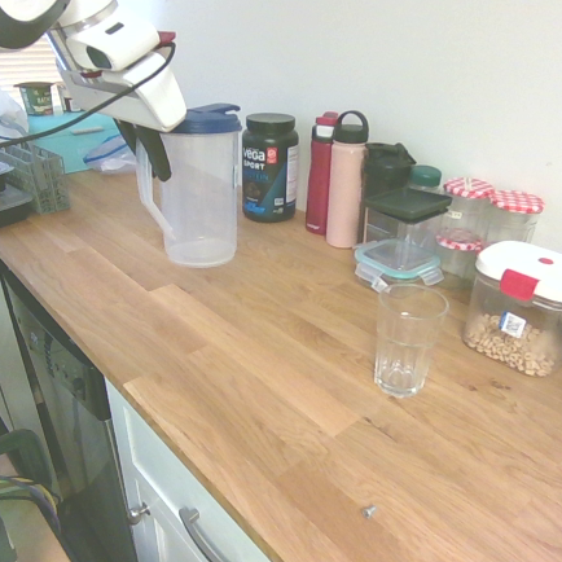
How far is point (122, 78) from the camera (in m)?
0.53
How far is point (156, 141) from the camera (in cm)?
64.8
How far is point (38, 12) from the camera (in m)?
0.44
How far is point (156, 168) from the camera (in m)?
0.67
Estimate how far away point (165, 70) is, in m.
0.54
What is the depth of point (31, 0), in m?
0.43
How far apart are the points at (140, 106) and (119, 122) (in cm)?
9.3
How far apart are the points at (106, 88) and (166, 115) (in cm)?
9.9
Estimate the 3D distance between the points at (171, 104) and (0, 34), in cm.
17.1
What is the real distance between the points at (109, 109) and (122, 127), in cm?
3.1
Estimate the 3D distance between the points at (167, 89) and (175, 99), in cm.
1.3
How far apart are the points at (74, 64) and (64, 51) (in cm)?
1.5
